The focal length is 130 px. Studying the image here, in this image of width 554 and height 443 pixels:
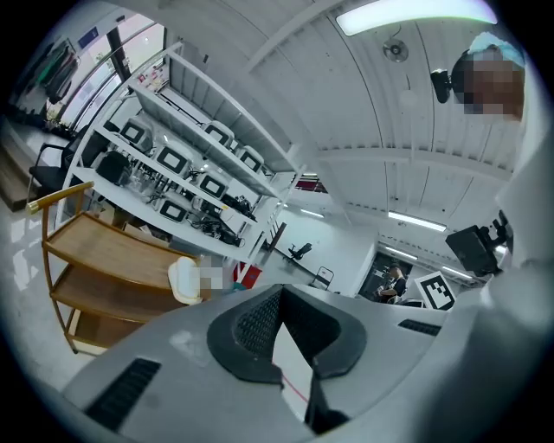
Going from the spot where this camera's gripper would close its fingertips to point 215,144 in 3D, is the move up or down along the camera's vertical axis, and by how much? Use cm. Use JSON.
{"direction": "up", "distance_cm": 70.8}

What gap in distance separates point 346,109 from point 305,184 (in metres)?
4.200

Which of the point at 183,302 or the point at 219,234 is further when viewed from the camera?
the point at 219,234

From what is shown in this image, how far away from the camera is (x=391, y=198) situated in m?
2.448

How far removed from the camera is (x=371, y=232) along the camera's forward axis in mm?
4265

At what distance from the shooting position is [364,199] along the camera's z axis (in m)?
3.168

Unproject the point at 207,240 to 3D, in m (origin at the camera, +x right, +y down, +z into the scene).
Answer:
(-0.765, 0.201, 1.251)

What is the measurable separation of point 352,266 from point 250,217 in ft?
13.955

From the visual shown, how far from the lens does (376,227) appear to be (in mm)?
4226

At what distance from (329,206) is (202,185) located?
465.1cm

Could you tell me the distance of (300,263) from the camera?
17.650 ft

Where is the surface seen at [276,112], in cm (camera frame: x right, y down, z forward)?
(-7.2, -177.0, 176.9)

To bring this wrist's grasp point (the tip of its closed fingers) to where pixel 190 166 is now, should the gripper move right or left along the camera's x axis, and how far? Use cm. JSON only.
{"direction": "left", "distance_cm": 83.3}

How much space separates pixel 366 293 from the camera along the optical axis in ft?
17.428

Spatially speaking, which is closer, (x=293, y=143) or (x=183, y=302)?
(x=183, y=302)

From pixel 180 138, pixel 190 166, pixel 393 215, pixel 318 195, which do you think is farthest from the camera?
pixel 318 195

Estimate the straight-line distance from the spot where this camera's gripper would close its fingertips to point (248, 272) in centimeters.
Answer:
161.5

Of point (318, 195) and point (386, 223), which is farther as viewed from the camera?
point (318, 195)

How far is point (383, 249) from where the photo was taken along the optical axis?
17.287 ft

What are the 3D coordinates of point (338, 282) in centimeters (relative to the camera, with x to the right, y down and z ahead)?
(205.4, 216.6, 419.7)

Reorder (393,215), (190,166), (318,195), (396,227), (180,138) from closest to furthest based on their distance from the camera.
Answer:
1. (190,166)
2. (180,138)
3. (393,215)
4. (396,227)
5. (318,195)

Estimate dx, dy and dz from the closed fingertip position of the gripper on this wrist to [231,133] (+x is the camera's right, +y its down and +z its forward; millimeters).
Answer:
(-501, -935, 1011)

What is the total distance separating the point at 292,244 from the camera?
235.32 inches

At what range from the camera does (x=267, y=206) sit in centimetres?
196.6

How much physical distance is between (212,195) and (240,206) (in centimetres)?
33.6

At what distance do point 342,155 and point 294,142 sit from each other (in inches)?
35.59

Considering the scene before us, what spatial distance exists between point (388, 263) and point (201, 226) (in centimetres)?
764.6
